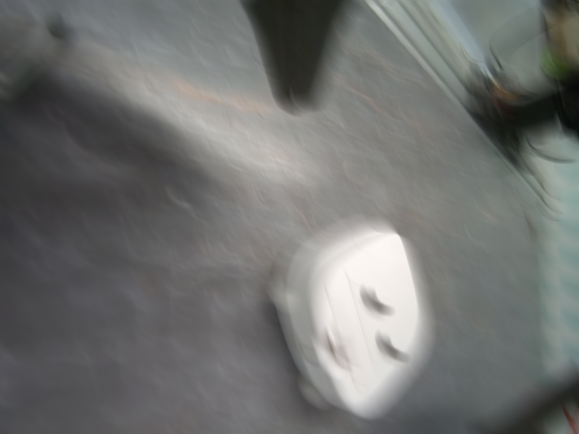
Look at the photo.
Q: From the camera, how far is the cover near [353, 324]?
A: about 13.1cm
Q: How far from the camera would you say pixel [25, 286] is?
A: about 9.6cm
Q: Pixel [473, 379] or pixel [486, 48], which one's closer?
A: pixel [473, 379]
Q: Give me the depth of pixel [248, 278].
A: about 14.1cm
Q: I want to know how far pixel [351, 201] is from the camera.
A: about 19.2cm
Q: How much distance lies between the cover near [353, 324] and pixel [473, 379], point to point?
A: about 26.4cm
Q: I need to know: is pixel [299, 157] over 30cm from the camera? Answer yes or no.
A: no
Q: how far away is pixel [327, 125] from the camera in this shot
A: about 18.6cm
